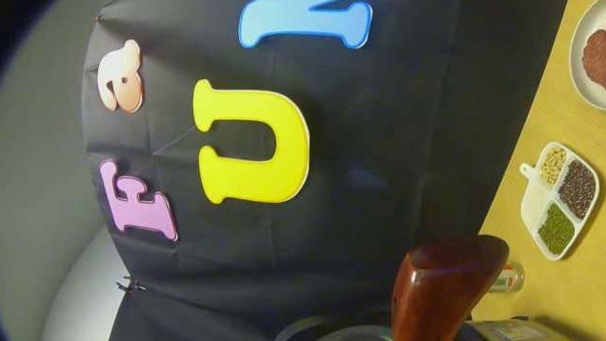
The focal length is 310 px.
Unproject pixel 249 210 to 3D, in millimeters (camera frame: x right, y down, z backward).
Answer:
(-153, 118, -838)

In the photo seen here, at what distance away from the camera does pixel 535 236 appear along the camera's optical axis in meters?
0.371

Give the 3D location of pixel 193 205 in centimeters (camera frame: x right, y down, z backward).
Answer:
(-35.1, 10.5, -91.6)

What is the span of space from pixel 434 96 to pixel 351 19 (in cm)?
26.2

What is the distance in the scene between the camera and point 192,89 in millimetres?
764

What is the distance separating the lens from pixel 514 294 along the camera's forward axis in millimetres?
416

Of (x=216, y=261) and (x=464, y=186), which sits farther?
(x=216, y=261)

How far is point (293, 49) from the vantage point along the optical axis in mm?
640

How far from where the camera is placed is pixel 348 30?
58.5cm

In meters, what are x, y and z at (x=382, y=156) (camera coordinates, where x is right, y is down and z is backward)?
(0.173, -0.035, -0.659)

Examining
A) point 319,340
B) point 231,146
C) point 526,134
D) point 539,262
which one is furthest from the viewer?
point 231,146

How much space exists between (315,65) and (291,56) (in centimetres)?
6.4

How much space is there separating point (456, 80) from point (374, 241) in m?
0.482

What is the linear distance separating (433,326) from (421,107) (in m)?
0.591

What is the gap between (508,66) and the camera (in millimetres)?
493

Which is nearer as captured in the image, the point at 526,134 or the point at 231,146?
the point at 526,134

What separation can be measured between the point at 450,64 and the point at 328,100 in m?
0.268

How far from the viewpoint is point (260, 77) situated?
690 mm

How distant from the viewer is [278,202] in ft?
2.540

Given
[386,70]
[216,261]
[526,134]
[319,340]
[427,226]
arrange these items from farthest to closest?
[216,261]
[427,226]
[386,70]
[526,134]
[319,340]

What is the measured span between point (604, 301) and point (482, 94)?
0.498 meters

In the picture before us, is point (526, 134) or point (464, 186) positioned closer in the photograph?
point (526, 134)

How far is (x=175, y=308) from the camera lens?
1.162 meters
